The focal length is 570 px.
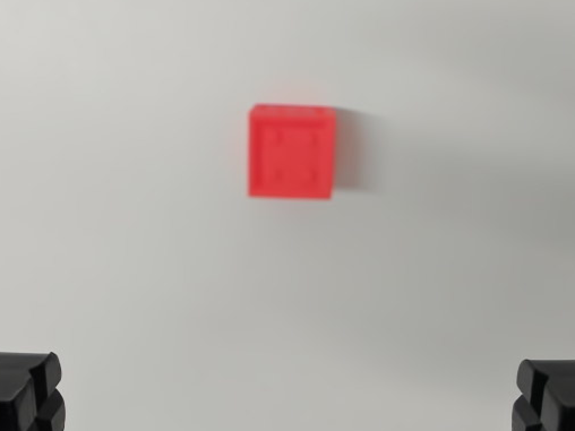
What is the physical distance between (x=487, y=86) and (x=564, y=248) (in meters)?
0.135

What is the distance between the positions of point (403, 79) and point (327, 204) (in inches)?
3.99

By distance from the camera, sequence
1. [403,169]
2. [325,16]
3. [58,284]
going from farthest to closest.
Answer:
[58,284]
[403,169]
[325,16]

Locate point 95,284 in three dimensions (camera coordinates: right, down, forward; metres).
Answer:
(-0.145, 0.052, 0.437)

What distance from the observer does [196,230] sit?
1.389ft

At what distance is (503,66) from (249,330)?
26.5 cm

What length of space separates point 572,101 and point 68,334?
1.333 ft

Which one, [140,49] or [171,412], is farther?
[171,412]

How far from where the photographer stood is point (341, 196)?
1.359 ft

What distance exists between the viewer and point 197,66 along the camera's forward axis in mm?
392

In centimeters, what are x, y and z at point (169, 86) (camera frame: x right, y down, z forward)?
(-8.1, -8.8, 39.6)

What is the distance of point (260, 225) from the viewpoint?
42.2cm

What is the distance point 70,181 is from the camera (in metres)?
0.415

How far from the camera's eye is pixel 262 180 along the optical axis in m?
0.363

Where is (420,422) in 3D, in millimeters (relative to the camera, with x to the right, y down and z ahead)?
(108, 168, 464)

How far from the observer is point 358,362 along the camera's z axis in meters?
0.450

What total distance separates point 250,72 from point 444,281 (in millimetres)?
209

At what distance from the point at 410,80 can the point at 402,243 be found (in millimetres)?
117

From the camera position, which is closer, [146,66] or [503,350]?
[146,66]

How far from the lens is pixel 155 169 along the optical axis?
0.412 meters

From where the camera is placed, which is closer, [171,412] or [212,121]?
[212,121]

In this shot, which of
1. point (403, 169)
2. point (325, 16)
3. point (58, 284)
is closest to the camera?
point (325, 16)

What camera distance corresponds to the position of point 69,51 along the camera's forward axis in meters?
0.391
